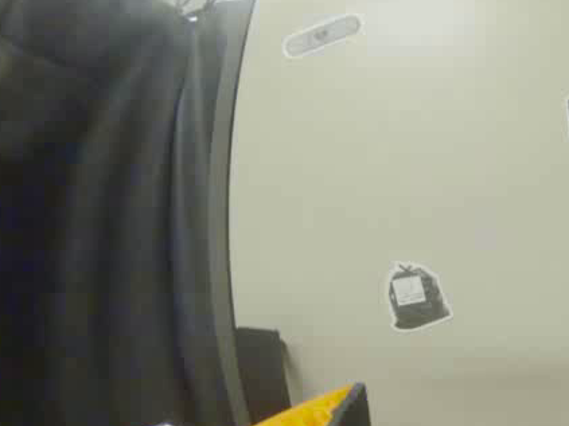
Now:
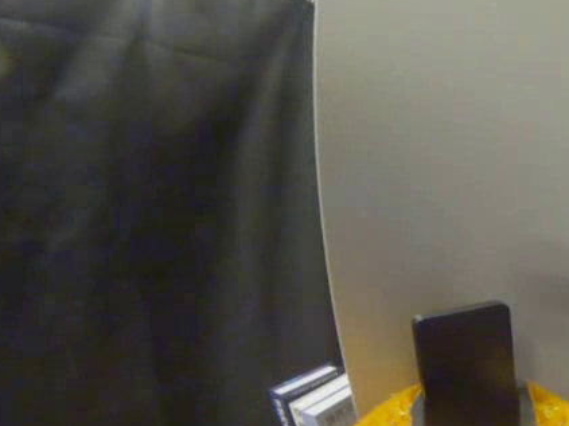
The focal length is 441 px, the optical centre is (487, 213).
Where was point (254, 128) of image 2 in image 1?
[95, 148]
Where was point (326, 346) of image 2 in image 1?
[167, 398]
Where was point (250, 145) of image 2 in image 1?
[88, 168]
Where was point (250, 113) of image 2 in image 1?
[93, 131]
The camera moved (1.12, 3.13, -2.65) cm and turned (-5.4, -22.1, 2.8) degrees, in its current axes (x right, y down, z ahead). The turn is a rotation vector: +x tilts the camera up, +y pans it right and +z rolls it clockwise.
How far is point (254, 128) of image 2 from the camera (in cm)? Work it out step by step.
Same point in image 1: (95, 148)
Lens distortion: too large to triangulate
Estimated depth ~ 85.9 cm
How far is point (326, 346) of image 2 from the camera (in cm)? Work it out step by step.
Same point in image 1: (167, 398)
Lens distortion: too large to triangulate
Estimated depth ~ 95.7 cm
